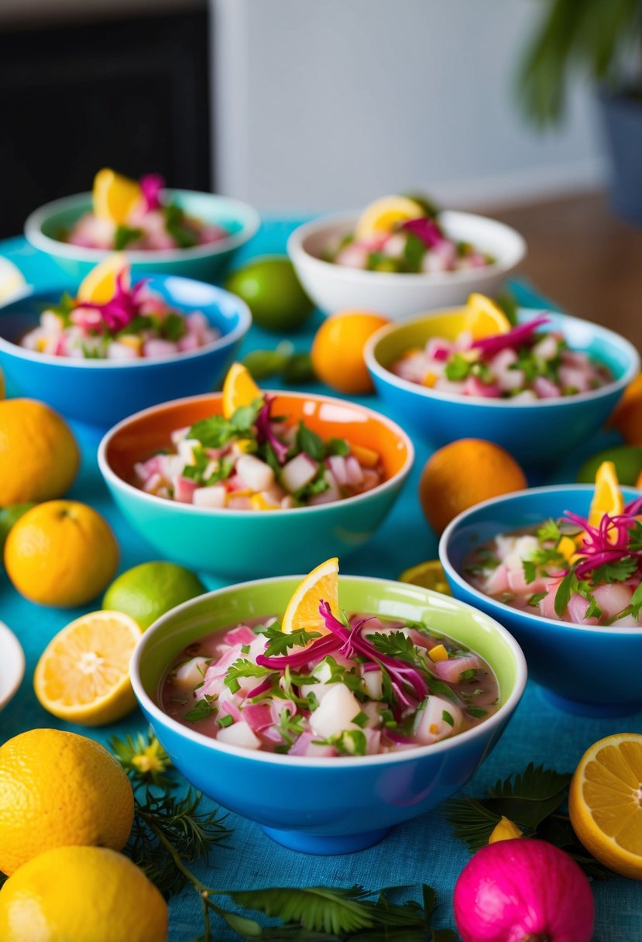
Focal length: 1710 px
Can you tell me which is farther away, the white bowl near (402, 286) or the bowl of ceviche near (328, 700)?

white bowl

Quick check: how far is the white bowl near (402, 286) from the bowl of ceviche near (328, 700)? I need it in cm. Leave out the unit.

51.6

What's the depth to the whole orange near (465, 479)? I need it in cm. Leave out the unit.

92.9

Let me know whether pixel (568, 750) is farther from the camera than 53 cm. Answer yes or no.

Yes.

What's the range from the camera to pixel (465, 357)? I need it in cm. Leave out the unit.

103.0

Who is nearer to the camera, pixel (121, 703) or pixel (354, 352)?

pixel (121, 703)

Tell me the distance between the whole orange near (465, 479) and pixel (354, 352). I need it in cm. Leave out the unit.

20.9

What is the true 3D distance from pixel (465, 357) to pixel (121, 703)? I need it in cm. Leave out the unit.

34.1

